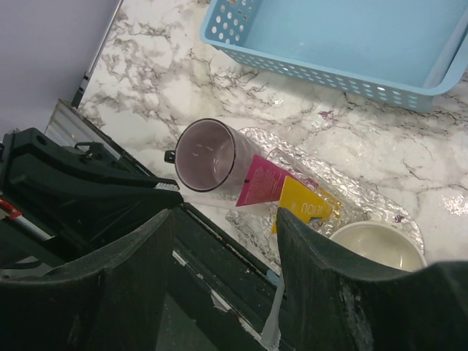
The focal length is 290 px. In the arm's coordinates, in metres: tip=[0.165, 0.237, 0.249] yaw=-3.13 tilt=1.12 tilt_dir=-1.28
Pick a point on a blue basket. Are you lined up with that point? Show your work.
Blue basket: pixel (377, 50)
Going straight down, the gripper lands at: (327, 221)
Error right in the picture ≈ 0.076 m
Error up in the picture ≈ 0.200 m
Picture right, in the arm's axes = (cos(yaw), sin(yaw)) = (cos(-3.13), sin(-3.13)) = (-1.000, -0.012)
Picture up, in the arm's axes = (-sin(yaw), cos(yaw)) = (0.012, -1.000)
Move = error right · picture right + error up · picture up = 0.076 · (-1.000, -0.012) + 0.200 · (0.012, -1.000) = (-0.074, -0.201) m
Goal = tip + move = (0.165, 0.237) + (-0.074, -0.201) = (0.091, 0.036) m
Length of the move = √((-0.074)² + (-0.201)²) = 0.214 m
Lined up (within 0.02 m)? 0.214 ≥ 0.02, so no
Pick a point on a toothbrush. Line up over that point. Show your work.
Toothbrush: pixel (256, 210)
Going straight down, the gripper lands at: (327, 221)
Error right in the picture ≈ -0.095 m
Error up in the picture ≈ 0.017 m
Picture right, in the arm's axes = (cos(yaw), sin(yaw)) = (cos(-3.13), sin(-3.13)) = (-1.000, -0.012)
Picture up, in the arm's axes = (-sin(yaw), cos(yaw)) = (0.012, -1.000)
Move = error right · picture right + error up · picture up = -0.095 · (-1.000, -0.012) + 0.017 · (0.012, -1.000) = (0.095, -0.016) m
Goal = tip + move = (0.165, 0.237) + (0.095, -0.016) = (0.260, 0.221) m
Length of the move = √(0.095² + (-0.016)²) = 0.096 m
Lined up before moving (within 0.02 m)? 0.096 ≥ 0.02, so no
